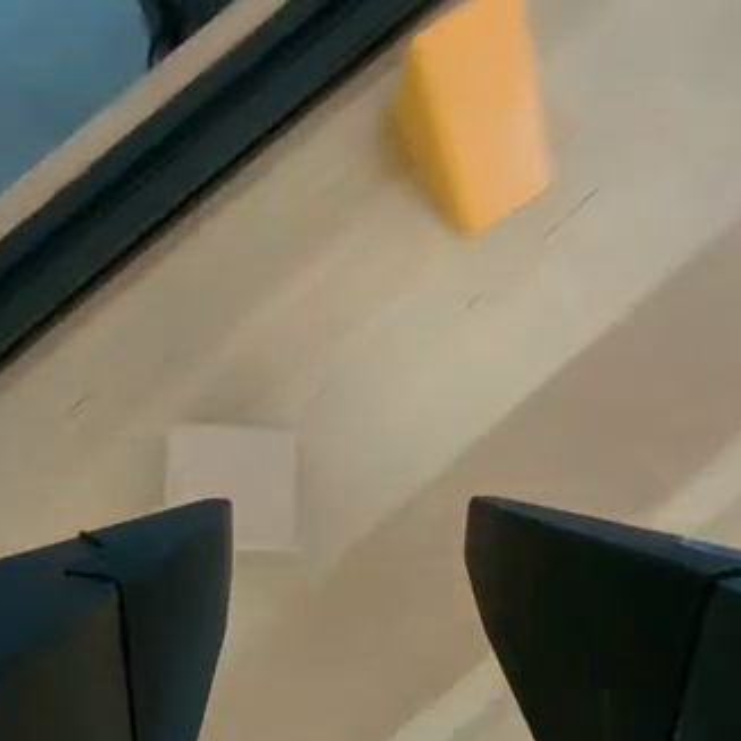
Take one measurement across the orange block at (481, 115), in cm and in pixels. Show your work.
Physical size ~ 4.2 cm
Opposite edges: (392, 130), (540, 106)
Size in the image = sqrt((540 - 392)**2 + (130 - 106)**2) = 150 px
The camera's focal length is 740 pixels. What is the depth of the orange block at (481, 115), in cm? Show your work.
Distance = focal length * physical size / size in the image = 740 * 4.2 / 150 = 20.7 cm
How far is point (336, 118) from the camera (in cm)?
22.0
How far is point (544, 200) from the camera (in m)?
0.217
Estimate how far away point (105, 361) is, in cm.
21.9
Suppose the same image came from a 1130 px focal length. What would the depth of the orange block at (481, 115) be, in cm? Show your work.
Distance = focal length * physical size / size in the image = 1130 * 4.2 / 150 = 31.6 cm
